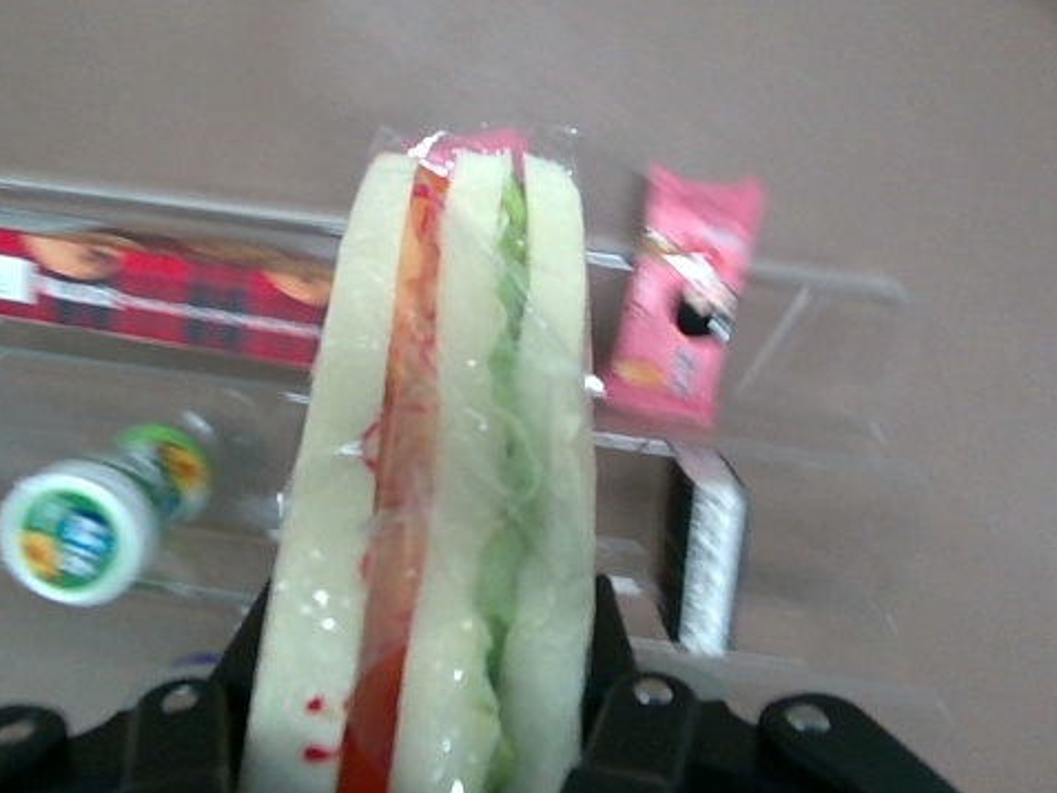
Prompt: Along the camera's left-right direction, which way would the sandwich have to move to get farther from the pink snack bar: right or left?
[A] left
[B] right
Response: [A] left

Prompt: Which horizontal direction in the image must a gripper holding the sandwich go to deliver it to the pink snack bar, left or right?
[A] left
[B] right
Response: [B] right

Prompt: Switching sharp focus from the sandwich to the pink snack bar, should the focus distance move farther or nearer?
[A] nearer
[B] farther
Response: [B] farther

